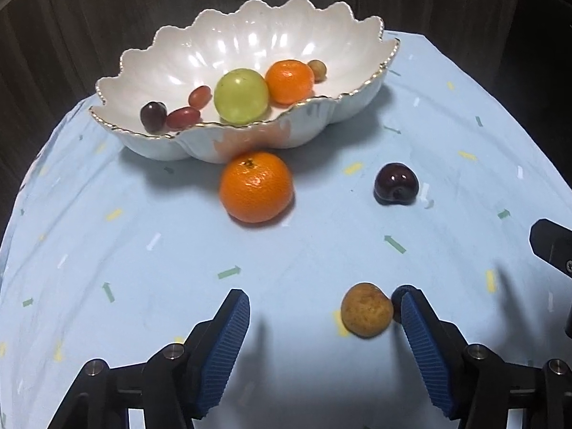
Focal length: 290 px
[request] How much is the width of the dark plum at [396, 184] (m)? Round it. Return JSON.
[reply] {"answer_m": 0.03}
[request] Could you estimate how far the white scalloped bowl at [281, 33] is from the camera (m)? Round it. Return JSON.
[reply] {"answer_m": 0.31}
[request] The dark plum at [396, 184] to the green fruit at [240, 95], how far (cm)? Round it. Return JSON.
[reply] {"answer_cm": 14}
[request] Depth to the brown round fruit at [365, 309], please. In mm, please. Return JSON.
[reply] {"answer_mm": 137}
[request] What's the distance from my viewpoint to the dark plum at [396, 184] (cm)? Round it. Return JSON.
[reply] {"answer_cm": 19}
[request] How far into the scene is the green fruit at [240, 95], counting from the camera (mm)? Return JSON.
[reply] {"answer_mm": 215}
